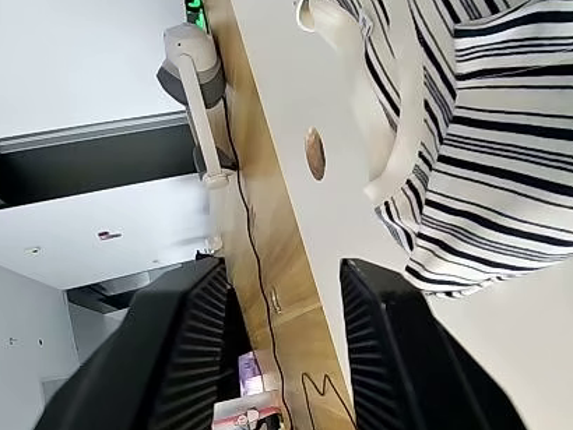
(1) How much farther from the viewer is the spot at pixel 308,264 than the spot at pixel 521,63?
a) 0.35m
b) 0.21m
c) 0.12m
d) 0.07m
Solution: a)
(2) Compute the depth of the spot at pixel 524,193 in camera coordinates.
a) 0.14m
b) 0.09m
c) 0.22m
Solution: a)
(3) Which is at a greater distance from the camera, the spot at pixel 429,189 or the spot at pixel 197,126?
a) the spot at pixel 429,189
b) the spot at pixel 197,126
Solution: b)
